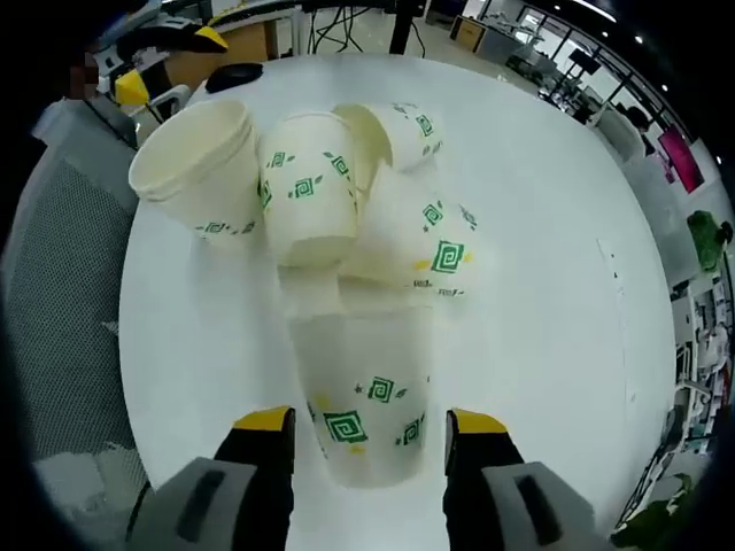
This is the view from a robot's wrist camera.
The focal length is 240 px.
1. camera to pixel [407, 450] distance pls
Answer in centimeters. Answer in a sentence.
The picture puts pixel [407, 450] at a depth of 8.7 cm.
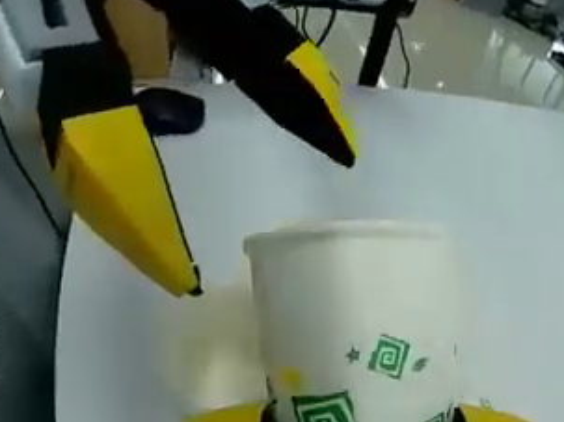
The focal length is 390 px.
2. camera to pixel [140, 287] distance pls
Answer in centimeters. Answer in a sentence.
The picture puts pixel [140, 287] at a depth of 29.4 cm.
